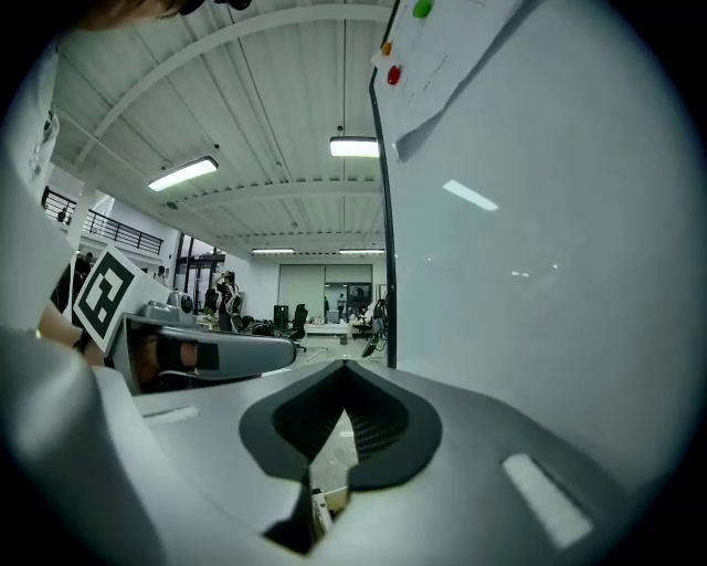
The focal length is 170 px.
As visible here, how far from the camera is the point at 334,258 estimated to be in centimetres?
440.2

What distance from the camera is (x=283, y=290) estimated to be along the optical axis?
4249 mm

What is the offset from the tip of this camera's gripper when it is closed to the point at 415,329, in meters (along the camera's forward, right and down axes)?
(0.035, 0.066, -0.008)

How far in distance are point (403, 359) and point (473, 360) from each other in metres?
0.093

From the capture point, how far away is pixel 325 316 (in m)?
4.304

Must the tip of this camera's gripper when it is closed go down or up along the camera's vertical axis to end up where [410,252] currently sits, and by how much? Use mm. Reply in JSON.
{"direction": "up", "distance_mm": 80}

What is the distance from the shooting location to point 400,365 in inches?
6.60

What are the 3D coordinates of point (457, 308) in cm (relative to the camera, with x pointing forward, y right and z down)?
(9.3, 6.7, 1.8)

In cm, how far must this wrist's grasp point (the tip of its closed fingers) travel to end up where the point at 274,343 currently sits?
5.5

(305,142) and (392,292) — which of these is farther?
(305,142)

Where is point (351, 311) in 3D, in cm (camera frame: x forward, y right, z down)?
(432.8, 3.4, 81.1)

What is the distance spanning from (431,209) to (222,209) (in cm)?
389.3

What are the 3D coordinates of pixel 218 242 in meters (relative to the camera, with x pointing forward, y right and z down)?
(3.602, -3.420, -0.975)

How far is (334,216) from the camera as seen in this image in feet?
10.754

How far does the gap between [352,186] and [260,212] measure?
2.025 m

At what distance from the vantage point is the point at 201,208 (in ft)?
7.268

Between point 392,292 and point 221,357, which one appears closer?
point 221,357

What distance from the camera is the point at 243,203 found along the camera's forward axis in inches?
103.26

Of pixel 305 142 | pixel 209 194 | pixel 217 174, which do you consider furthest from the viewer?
pixel 209 194

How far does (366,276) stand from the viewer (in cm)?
443.9

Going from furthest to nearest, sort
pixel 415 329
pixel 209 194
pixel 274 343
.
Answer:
1. pixel 209 194
2. pixel 415 329
3. pixel 274 343

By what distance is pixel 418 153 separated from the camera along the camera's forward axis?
12.3 cm

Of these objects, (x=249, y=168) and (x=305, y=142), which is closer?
(x=305, y=142)

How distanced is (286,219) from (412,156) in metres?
3.701

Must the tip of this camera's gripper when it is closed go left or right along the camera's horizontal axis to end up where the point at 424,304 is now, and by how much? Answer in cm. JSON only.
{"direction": "right", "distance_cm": 6.7}

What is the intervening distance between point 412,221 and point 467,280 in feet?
0.271

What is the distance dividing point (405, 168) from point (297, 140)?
6.860ft
